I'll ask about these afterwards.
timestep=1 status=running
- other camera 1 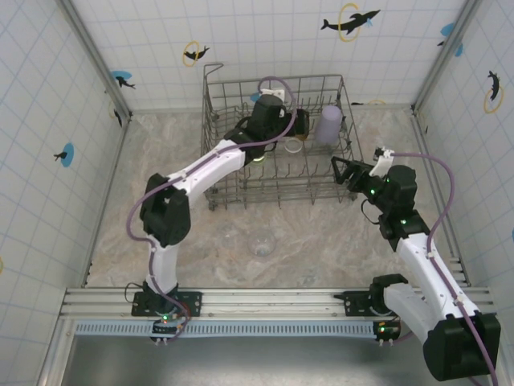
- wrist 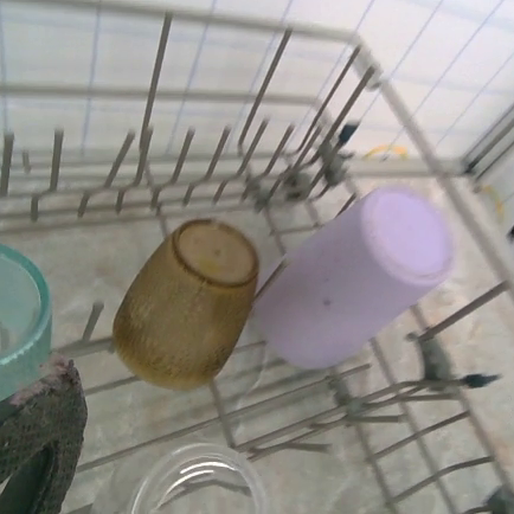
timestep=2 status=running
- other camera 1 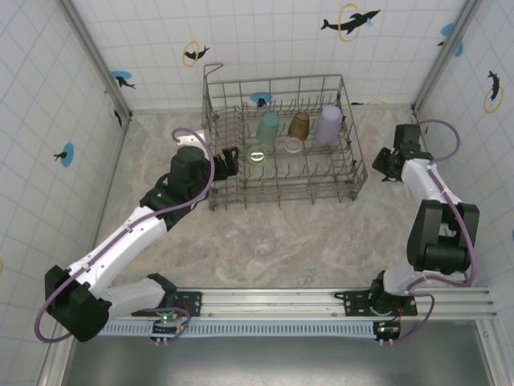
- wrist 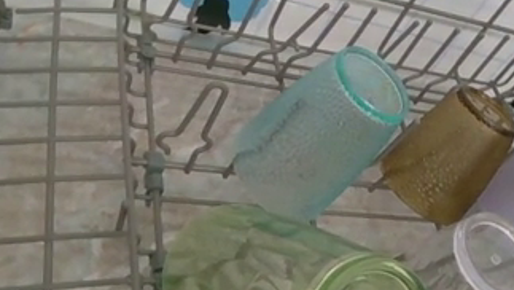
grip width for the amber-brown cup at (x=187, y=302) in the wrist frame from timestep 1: 6.4 centimeters
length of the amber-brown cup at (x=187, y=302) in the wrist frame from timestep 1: 9.7 centimeters
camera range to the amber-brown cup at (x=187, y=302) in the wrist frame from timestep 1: 23.3 centimeters
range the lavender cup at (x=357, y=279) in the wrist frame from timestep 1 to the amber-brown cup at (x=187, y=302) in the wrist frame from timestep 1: 8.8 centimeters
